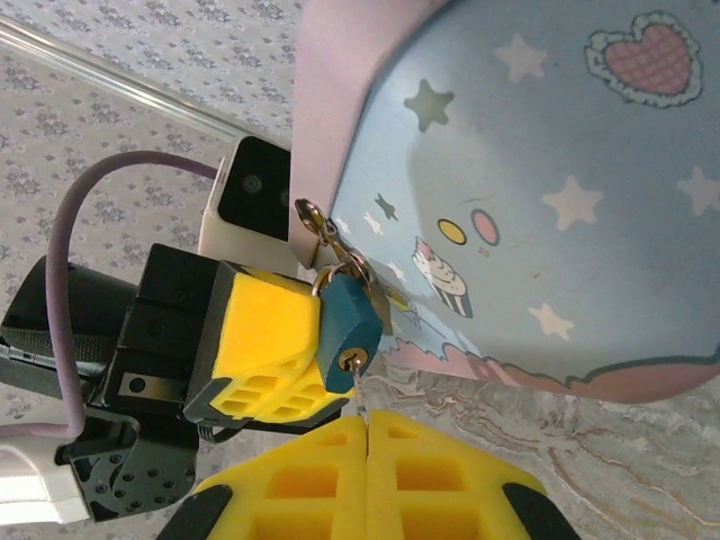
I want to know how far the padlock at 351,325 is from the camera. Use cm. Relative to the camera, the padlock at 351,325 sits at a depth of 11.2 cm.
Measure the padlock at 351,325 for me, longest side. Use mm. At its longest, the padlock at 351,325 measures roughly 32 mm.
